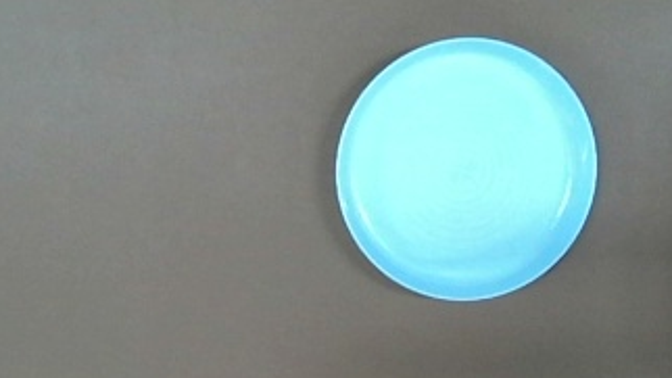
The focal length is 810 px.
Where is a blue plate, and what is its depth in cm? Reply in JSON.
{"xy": [466, 166], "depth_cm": 58.4}
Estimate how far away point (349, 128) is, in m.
0.568
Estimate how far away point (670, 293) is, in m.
0.608
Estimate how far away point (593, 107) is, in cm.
58.4
